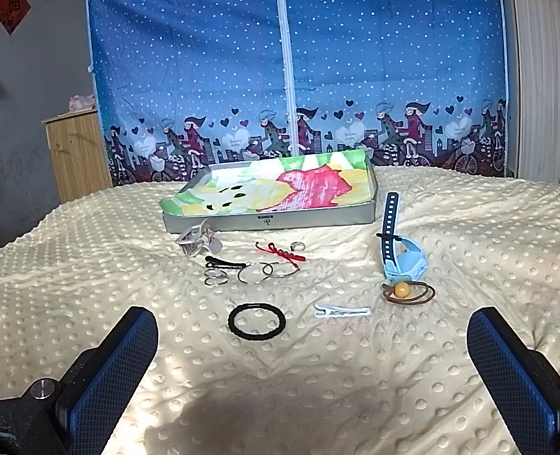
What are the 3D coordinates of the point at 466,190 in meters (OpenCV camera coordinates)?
(0.327, -0.063, 0.583)

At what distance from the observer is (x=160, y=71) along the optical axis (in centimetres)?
118.7

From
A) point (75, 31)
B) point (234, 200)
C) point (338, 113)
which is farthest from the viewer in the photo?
point (75, 31)

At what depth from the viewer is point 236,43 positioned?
43.79 inches

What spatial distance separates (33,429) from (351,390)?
26.3 centimetres

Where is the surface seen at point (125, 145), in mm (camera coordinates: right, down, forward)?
(-605, -309, 1315)

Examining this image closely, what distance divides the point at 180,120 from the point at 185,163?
0.156 meters

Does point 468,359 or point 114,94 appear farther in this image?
point 114,94

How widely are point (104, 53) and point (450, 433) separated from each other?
151.8 centimetres

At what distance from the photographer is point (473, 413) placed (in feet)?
0.734

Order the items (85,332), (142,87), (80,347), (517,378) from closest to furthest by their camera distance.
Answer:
1. (517,378)
2. (80,347)
3. (85,332)
4. (142,87)

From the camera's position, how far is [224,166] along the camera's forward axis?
2.643ft

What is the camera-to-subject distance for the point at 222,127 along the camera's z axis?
121.4cm

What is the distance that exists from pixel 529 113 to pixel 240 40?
1.087 meters

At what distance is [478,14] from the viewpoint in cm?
93.3

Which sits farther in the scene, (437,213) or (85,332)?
(437,213)

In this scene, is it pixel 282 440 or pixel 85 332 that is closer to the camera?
pixel 282 440

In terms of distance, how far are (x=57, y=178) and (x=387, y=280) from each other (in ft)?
5.889

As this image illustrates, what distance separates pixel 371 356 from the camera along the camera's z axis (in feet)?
1.012

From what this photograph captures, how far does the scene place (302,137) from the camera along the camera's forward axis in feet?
3.860

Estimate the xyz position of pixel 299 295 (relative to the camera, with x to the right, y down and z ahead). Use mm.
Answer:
(21, 75, 399)

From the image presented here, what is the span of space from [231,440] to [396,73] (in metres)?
1.118

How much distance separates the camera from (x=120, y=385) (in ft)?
0.275
